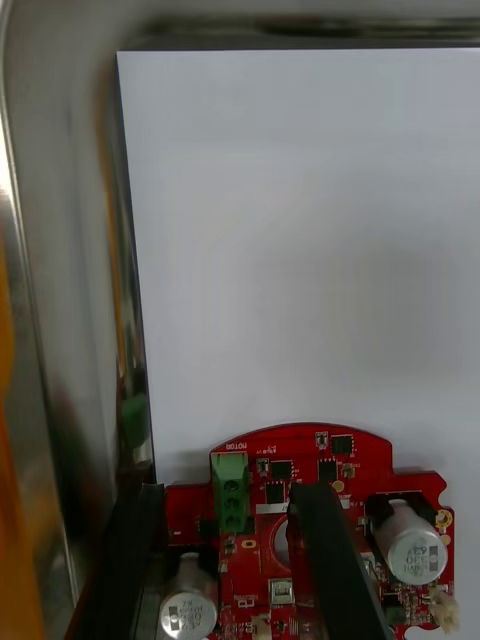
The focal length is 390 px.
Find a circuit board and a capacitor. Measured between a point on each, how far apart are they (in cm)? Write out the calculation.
Circuit board: pixel (254, 572), depth ≈ 11.8 cm
Capacitor: pixel (410, 547), depth ≈ 10.2 cm
Gap across the image ≈ 4.4 cm
Depth gap = 11.8 − 10.2 = 1.6 cm
Total distance = √(gap across the image² + depth gap²) = √(4.4² + 1.6²) = 4.7 cm
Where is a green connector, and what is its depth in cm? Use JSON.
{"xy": [230, 476], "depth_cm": 10.2}
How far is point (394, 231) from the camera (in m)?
0.101
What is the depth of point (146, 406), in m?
0.114
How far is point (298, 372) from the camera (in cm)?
11.1
